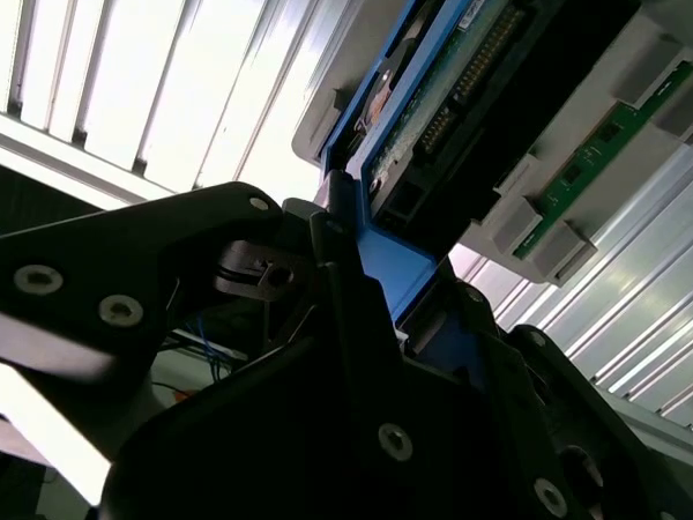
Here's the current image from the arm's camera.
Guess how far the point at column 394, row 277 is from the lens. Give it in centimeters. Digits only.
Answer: 13.2
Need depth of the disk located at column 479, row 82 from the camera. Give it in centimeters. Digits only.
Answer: 10.8
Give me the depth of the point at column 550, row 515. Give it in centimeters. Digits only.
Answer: 6.5
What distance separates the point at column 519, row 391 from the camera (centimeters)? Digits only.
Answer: 8.9
